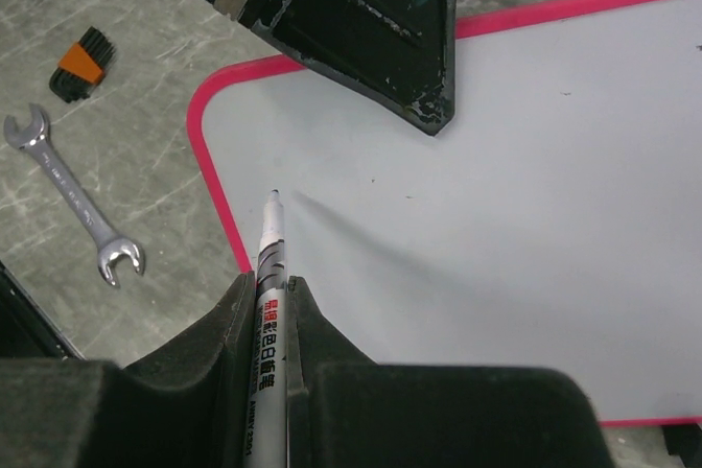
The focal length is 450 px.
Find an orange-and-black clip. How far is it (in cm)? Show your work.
Pixel: (77, 76)
Endpoints: (59, 97), (106, 38)
Size in pixels = sqrt((106 - 59)**2 + (97 - 38)**2) = 75 px
Physical size ~ 7.6 cm
Distance from the camera = focal length * physical size / size in pixels = 450 * 7.6 / 75 = 45.6 cm
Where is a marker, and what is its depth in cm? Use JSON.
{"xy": [274, 452], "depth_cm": 8.3}
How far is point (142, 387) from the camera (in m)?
0.042
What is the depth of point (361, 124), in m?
0.177
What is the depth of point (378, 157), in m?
0.185
